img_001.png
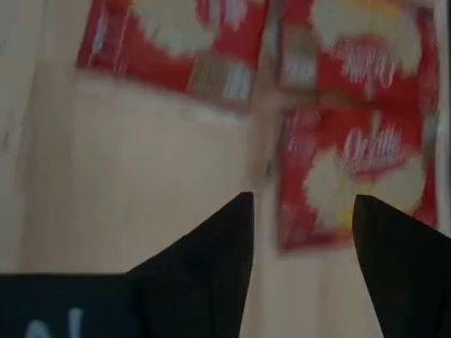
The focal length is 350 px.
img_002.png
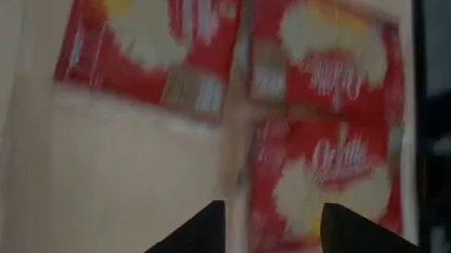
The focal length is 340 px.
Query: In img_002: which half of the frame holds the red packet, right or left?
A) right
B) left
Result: A
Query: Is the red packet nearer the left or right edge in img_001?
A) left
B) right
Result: B
